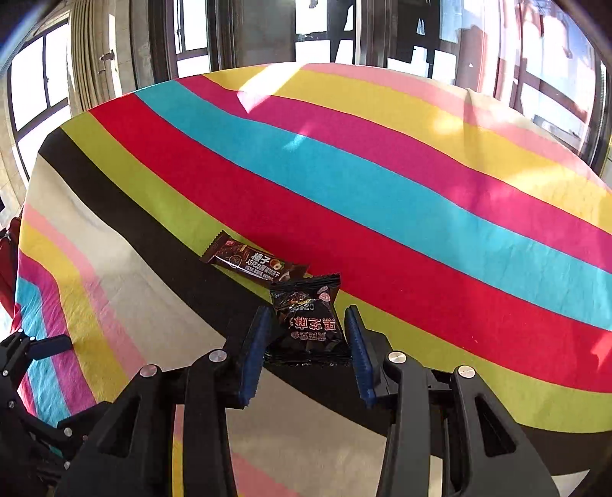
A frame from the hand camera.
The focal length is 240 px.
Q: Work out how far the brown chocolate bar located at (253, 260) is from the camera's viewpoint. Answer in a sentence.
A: The estimated depth of the brown chocolate bar located at (253, 260) from the camera is 193 millimetres.
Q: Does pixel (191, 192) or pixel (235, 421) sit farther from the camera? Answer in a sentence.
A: In terms of distance to the camera, between pixel (191, 192) and pixel (235, 421) the larger belongs to pixel (191, 192).
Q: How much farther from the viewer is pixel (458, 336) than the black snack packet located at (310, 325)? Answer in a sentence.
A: The additional distance from the camera to pixel (458, 336), beyond the black snack packet located at (310, 325), is 41 millimetres.
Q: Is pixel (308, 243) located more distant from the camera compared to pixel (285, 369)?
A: Yes.
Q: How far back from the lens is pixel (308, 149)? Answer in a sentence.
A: The distance from the camera to pixel (308, 149) is 237 millimetres.
